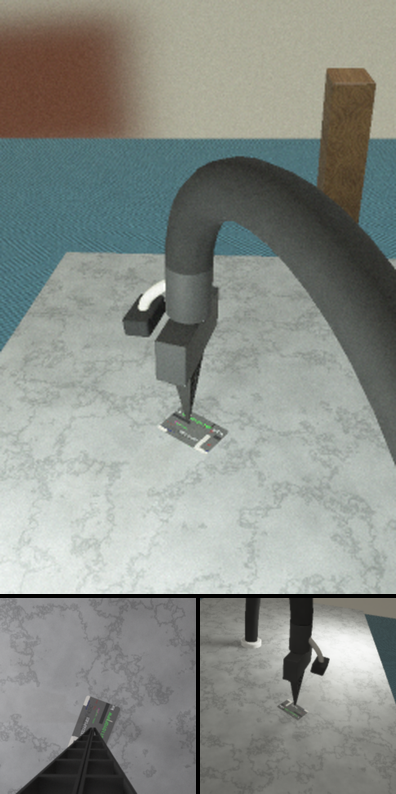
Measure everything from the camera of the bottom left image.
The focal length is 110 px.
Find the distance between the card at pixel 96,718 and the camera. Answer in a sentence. Its depth is about 6.5 inches.
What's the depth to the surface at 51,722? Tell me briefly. Looks like 6.6 inches.
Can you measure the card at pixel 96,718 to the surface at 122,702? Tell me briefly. About 1.8 inches, straight-line.
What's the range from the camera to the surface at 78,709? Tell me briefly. Roughly 6.5 inches.
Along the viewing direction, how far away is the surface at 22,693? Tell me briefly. About 6.5 inches.
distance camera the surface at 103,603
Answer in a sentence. I'd estimate 6.1 inches.
